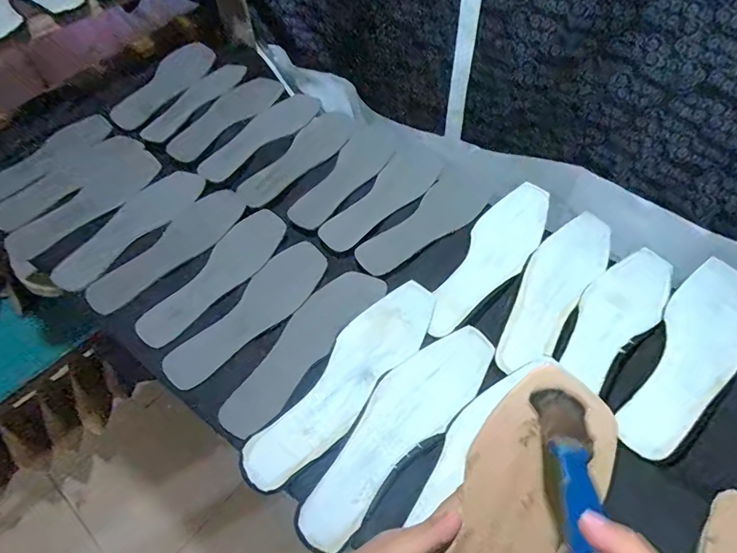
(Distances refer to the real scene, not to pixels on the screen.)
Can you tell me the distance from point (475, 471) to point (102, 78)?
1057 millimetres

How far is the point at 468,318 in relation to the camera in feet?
1.84

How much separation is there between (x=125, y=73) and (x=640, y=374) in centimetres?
110.9

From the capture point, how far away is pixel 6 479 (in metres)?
1.13

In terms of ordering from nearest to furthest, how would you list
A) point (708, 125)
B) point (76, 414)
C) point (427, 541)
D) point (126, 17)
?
1. point (427, 541)
2. point (708, 125)
3. point (126, 17)
4. point (76, 414)

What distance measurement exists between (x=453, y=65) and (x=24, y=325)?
95.4 centimetres

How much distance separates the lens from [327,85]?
999mm

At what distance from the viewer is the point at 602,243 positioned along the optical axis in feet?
2.03

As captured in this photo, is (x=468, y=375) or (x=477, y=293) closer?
(x=468, y=375)

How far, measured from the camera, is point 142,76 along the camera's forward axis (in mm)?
971

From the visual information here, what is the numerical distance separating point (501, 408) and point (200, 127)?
735mm

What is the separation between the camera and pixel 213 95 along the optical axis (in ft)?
2.82

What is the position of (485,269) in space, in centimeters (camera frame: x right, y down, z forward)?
(15.4, -0.9, 59.9)

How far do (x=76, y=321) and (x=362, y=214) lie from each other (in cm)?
64.2

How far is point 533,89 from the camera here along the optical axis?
0.70 meters

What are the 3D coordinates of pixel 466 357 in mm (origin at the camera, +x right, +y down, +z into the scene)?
(113, 93, 527)

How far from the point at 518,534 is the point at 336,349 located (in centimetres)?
28.4

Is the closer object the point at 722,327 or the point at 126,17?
the point at 722,327

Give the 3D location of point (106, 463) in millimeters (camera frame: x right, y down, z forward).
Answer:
(-767, 548, 1338)

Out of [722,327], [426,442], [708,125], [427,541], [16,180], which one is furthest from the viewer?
[16,180]

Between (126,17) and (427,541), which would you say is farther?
(126,17)

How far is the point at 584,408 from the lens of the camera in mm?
292

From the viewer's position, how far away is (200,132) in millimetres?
819
